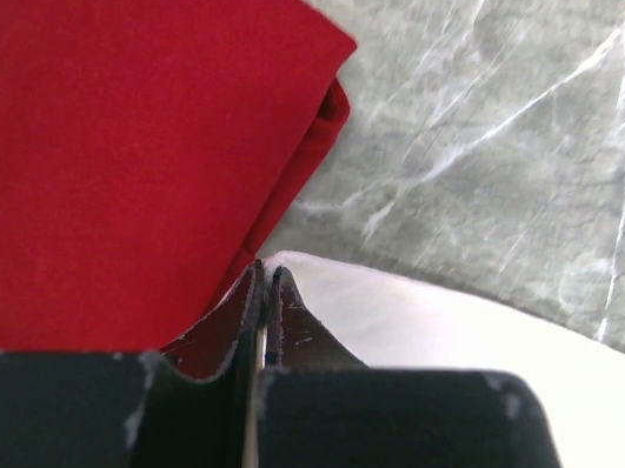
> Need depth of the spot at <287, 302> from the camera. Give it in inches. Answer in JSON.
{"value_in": 4.3}
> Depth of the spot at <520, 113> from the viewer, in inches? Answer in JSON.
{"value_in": 9.1}
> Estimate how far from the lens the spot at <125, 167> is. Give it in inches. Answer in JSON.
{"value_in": 6.5}
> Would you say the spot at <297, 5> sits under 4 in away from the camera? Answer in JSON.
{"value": false}
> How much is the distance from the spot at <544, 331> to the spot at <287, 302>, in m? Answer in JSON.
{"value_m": 0.191}
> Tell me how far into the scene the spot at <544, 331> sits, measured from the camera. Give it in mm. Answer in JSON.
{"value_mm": 247}
